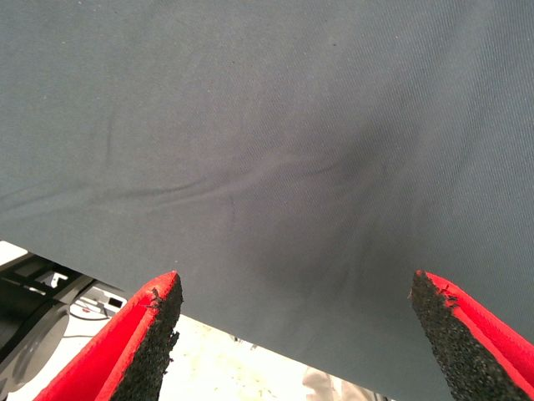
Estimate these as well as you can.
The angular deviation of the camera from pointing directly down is 21°.
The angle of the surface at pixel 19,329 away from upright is 16°.
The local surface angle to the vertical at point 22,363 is 10°.
